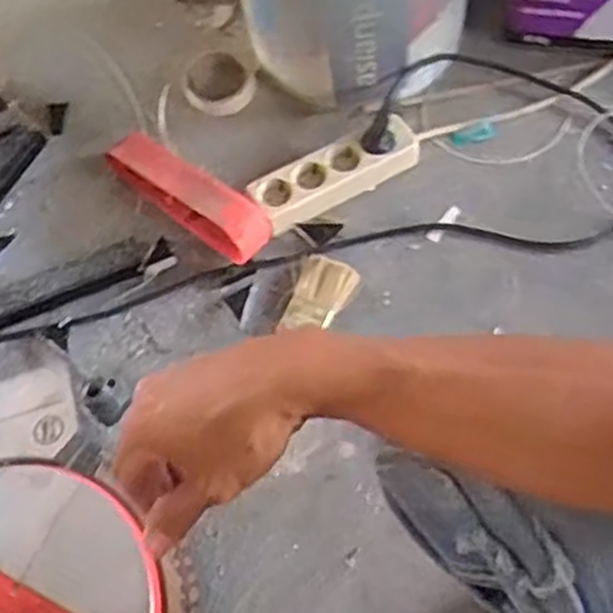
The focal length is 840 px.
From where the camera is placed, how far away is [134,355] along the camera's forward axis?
2.878ft

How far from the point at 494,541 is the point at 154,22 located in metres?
0.882

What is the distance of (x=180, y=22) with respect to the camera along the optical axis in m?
1.118

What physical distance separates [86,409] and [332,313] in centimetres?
26.1

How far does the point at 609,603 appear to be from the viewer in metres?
0.443

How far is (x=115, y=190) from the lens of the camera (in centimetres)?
99.1

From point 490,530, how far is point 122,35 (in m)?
0.872

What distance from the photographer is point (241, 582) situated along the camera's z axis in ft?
2.488

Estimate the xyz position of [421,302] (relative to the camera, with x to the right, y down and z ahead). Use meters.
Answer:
(0.119, -0.005, 0.872)

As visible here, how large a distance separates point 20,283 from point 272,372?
1.885 feet

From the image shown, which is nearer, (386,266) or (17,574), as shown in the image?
(17,574)

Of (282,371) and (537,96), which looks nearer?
(282,371)

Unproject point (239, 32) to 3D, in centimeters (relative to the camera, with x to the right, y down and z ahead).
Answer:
(-8.9, -36.1, 108.2)

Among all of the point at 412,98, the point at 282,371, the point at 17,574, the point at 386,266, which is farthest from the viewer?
the point at 412,98

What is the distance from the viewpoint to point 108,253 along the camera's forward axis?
0.927m

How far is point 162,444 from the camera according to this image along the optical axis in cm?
44.3

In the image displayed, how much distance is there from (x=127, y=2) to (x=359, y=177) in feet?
1.365

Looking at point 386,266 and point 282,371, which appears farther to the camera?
point 386,266

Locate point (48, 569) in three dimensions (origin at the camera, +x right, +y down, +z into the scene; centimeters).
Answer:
(-21.6, 21.9, 70.8)

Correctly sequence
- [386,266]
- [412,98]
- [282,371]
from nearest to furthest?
[282,371]
[386,266]
[412,98]

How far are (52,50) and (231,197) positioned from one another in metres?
0.385

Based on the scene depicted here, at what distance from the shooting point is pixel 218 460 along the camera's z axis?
16.83 inches

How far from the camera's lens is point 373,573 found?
75.0 cm
